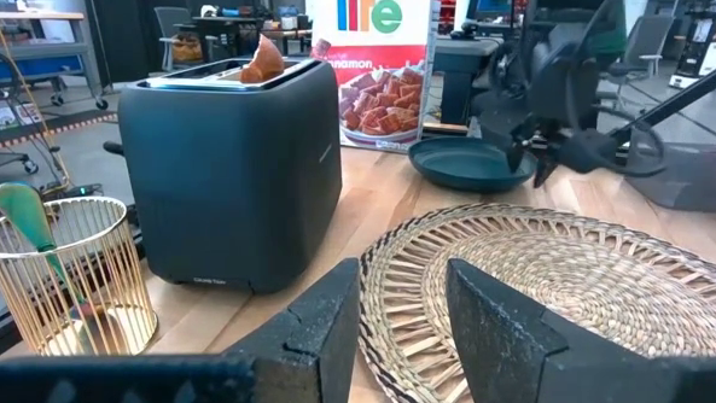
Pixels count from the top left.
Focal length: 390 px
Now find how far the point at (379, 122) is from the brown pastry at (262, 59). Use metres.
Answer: 0.391m
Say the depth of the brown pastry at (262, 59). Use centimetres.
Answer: 32.6cm
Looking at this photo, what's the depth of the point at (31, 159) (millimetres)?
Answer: 2939mm
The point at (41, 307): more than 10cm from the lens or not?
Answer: yes
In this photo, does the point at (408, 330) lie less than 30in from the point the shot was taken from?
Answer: yes
